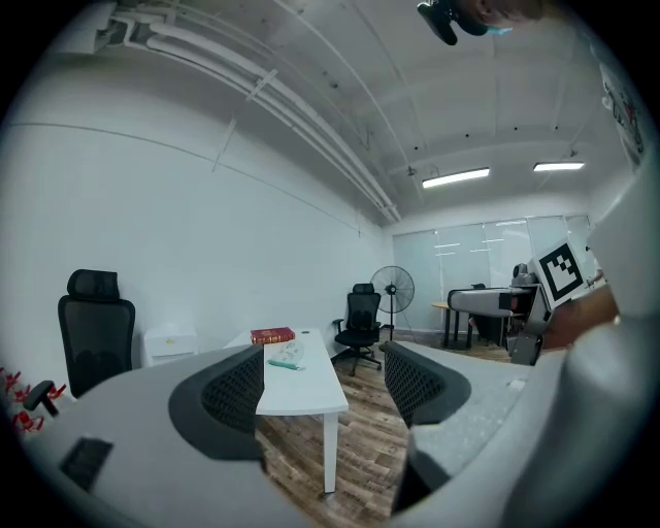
point (252, 252) z distance from camera - 1.35 meters
depth at point (288, 326) - 1.58 meters
camera distance point (371, 250) minus point (369, 363) - 1.48 meters
